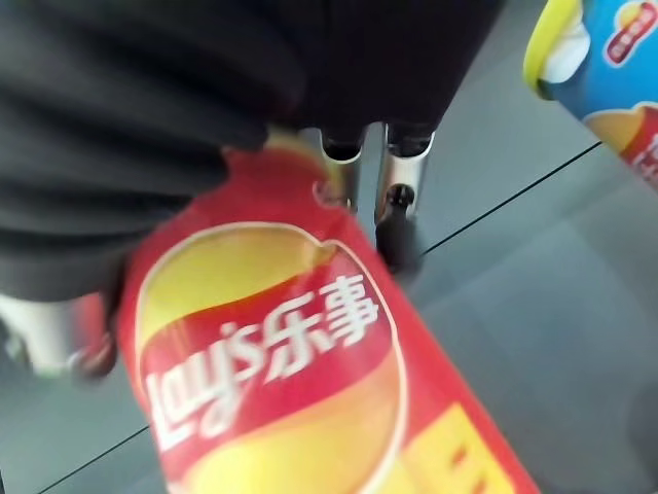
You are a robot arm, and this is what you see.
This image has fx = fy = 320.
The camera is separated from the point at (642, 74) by 102 millimeters.
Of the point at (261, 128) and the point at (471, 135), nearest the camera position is the point at (261, 128).
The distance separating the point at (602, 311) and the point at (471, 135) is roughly 172 millimeters.
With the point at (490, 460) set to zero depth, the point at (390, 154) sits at 54 millimeters.
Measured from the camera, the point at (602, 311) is 232 millimeters away.
